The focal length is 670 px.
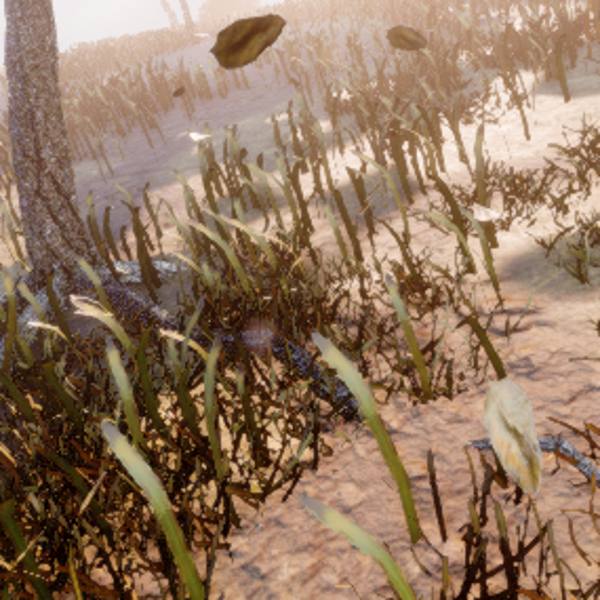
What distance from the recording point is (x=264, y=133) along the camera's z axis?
39.1ft

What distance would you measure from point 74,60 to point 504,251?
32757 millimetres

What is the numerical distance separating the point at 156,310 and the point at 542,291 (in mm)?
3186

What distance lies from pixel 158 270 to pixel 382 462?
418 cm

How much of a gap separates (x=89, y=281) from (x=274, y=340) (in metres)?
2.68

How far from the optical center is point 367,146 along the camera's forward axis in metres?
9.68

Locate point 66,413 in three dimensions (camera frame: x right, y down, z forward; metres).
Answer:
(-1.59, 0.73, 4.81)

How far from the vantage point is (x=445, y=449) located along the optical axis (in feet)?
12.9

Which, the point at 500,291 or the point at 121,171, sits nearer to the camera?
the point at 500,291

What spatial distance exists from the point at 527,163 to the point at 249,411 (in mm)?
4925

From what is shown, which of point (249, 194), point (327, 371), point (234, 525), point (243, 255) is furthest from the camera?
point (249, 194)

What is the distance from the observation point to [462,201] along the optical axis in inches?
263

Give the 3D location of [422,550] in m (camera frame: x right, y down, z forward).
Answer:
(0.57, 1.12, 3.40)

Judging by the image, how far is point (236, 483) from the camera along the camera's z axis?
13.3 feet

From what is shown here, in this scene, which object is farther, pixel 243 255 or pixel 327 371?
pixel 243 255

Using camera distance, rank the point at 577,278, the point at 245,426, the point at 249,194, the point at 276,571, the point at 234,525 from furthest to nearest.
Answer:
1. the point at 249,194
2. the point at 577,278
3. the point at 245,426
4. the point at 234,525
5. the point at 276,571

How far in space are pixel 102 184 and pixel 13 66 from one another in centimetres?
586

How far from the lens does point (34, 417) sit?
5.09m

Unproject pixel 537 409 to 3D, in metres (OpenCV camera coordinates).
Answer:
(1.34, 0.58, 3.98)

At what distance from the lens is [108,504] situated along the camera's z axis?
4.08 metres

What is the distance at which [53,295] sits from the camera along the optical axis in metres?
6.34

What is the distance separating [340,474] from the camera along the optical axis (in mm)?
4028

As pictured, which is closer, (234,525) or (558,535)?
(558,535)
